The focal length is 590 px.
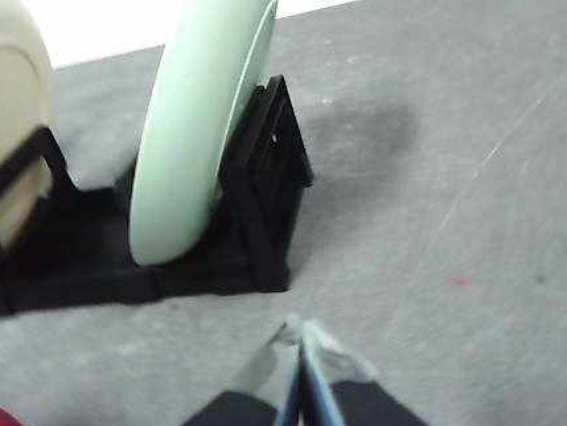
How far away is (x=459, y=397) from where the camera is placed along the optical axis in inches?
9.58

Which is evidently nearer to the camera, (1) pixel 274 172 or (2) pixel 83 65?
(1) pixel 274 172

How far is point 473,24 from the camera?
0.569m

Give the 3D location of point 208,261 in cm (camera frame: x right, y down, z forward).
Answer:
(-4.2, 2.7, 33.1)

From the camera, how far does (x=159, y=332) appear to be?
331 millimetres

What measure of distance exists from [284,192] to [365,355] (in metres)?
0.124

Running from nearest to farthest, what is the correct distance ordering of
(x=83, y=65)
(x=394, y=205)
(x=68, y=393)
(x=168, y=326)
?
(x=68, y=393)
(x=168, y=326)
(x=394, y=205)
(x=83, y=65)

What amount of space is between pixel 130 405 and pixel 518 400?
179mm

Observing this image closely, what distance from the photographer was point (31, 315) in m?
0.378

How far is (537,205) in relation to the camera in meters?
0.327

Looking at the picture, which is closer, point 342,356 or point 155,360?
point 342,356

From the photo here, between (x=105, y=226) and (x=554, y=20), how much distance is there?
421 millimetres

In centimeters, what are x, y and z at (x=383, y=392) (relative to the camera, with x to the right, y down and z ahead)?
(1.6, 2.9, 9.4)

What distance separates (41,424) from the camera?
0.299 m

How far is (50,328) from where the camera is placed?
36.1cm

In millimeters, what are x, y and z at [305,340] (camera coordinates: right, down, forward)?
(4, 25, 118)

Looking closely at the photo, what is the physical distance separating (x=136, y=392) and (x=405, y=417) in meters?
0.236

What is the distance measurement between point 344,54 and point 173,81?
0.389 metres

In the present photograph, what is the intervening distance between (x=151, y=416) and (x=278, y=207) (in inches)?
5.21

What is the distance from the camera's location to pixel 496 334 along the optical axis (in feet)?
0.866

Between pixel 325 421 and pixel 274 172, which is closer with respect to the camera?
pixel 325 421

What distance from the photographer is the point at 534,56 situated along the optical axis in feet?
1.573

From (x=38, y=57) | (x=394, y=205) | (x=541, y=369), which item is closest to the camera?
(x=541, y=369)
